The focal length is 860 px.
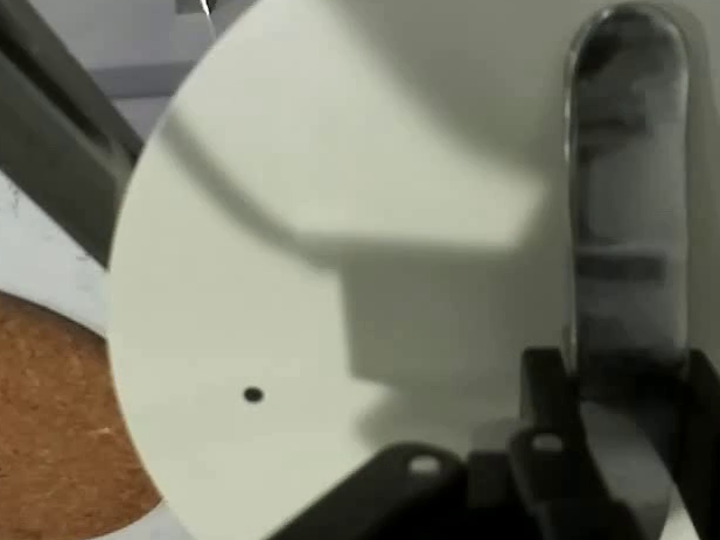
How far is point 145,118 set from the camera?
12.73 inches

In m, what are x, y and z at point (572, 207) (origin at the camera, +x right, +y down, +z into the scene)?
(0.037, -0.011, 0.148)

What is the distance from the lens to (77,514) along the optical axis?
0.43m

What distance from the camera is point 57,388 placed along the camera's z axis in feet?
1.22

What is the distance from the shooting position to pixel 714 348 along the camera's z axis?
168 mm

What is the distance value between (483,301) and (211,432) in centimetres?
6.3

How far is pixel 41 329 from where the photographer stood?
0.35 metres

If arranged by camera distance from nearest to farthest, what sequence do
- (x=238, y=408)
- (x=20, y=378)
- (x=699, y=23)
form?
(x=699, y=23), (x=238, y=408), (x=20, y=378)

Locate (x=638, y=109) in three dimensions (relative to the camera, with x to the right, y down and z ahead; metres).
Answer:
(0.048, -0.028, 0.144)

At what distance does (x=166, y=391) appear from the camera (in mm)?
179

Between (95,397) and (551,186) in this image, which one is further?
(95,397)

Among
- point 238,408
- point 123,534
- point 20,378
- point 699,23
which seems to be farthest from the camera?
point 123,534

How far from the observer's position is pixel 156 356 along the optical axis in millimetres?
176

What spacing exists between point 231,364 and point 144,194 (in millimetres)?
38

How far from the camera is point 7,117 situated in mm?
153

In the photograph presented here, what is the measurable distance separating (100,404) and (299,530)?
11.38 inches

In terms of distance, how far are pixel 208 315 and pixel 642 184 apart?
0.09 m

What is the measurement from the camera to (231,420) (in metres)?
0.18

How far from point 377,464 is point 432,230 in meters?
0.06

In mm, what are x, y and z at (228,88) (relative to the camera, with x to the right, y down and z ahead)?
(-22, -32, 155)

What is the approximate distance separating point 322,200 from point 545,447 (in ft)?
0.21

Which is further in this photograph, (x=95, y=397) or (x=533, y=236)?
(x=95, y=397)

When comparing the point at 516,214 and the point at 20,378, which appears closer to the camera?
the point at 516,214
